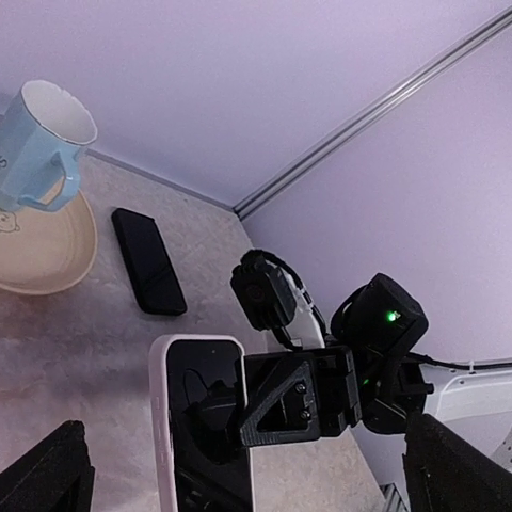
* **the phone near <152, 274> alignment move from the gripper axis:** 4.3 inches to the left / 5.1 inches down
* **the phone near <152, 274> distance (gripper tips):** 14.7 inches
